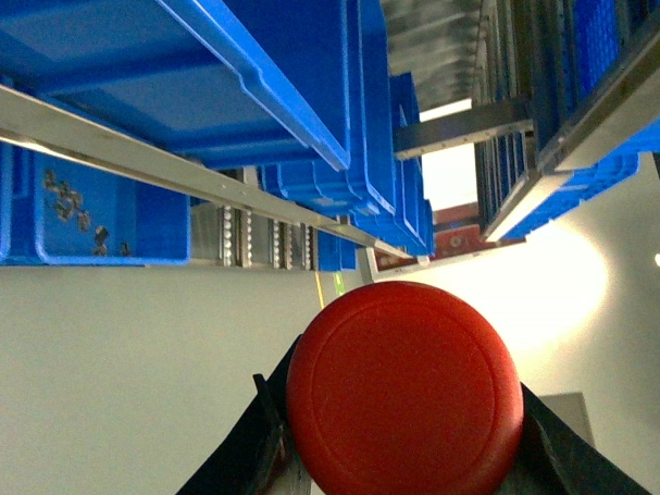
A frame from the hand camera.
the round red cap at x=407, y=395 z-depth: 0.070 m
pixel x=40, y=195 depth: 0.725 m
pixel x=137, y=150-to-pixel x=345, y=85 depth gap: 0.090 m
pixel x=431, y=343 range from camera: 0.072 m
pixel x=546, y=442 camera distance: 0.067 m
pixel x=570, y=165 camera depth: 0.857 m
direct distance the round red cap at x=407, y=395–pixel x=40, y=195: 0.829 m
